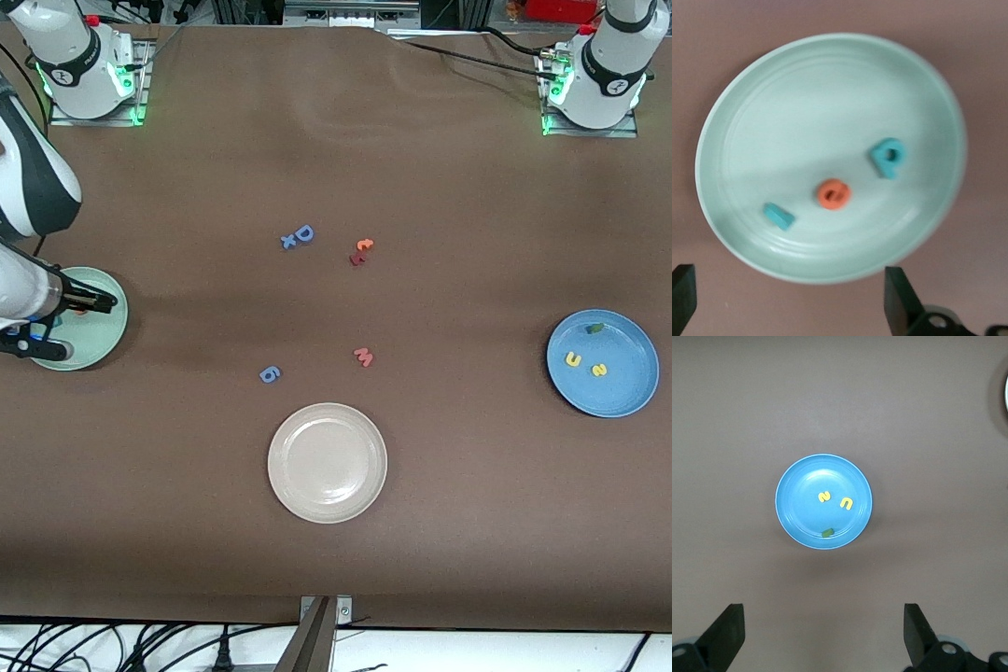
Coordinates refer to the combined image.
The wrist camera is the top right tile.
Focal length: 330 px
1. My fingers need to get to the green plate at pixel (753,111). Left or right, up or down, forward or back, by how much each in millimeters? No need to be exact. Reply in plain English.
Measured from the fingertips in the gripper frame, the green plate at pixel (753,111) lies 33 mm to the left, 82 mm up and 81 mm forward.
